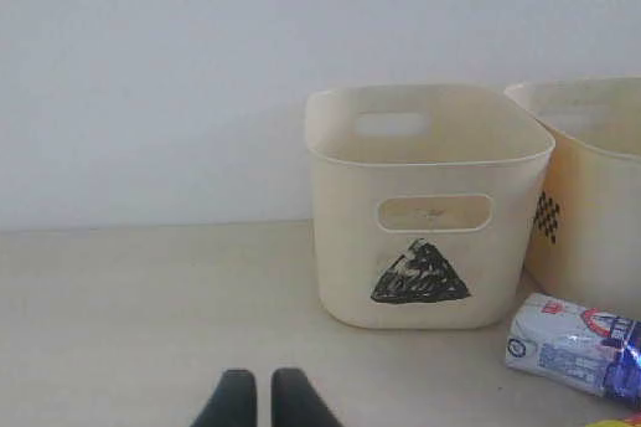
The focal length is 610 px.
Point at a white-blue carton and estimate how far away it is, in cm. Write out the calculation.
Position in the image: (578, 350)
Opposite edges: (579, 390), (601, 312)
Span in the image = sqrt((601 - 579)**2 + (390 - 312)**2) = 81 px
True span ~ 5.2 cm
Depth = focal length * true span / span in the image = 610 * 5.2 / 81 = 39.2 cm
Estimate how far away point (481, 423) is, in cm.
38.7
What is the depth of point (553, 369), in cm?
40.8
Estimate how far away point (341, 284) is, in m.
0.47
